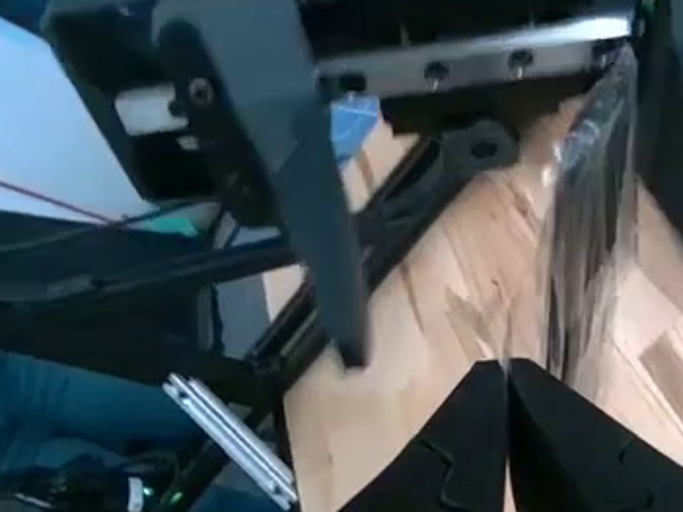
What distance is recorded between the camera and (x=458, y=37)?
0.486 ft

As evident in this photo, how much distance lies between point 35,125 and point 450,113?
144.97 inches

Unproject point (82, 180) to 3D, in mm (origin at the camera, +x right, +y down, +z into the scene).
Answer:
(-1343, -399, 3617)

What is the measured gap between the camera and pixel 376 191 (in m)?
0.593

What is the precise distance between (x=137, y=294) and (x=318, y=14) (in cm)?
41.0

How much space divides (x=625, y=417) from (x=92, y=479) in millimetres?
593

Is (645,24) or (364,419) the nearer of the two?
(645,24)

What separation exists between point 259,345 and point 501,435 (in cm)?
58.4

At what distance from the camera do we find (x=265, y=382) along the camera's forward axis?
615 millimetres

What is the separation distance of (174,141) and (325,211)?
7.8 cm

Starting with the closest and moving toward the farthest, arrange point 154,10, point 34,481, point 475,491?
point 475,491, point 154,10, point 34,481

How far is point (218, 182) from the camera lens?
0.520 ft

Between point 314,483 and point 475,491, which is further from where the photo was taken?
point 314,483

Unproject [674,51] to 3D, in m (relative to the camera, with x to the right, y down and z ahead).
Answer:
(0.062, -0.038, 0.110)

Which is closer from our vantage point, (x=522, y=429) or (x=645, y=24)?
(x=522, y=429)

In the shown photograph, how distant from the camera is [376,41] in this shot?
150 mm

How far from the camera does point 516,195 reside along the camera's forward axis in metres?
0.452

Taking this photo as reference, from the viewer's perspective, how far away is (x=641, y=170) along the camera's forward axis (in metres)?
0.131

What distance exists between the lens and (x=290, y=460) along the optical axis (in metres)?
0.579

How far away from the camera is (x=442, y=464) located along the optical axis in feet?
0.217

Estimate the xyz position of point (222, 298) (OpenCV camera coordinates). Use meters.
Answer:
(-0.513, 0.193, 2.937)

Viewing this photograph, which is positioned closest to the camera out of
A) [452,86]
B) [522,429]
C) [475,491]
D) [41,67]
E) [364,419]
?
[475,491]

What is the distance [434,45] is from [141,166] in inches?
3.13
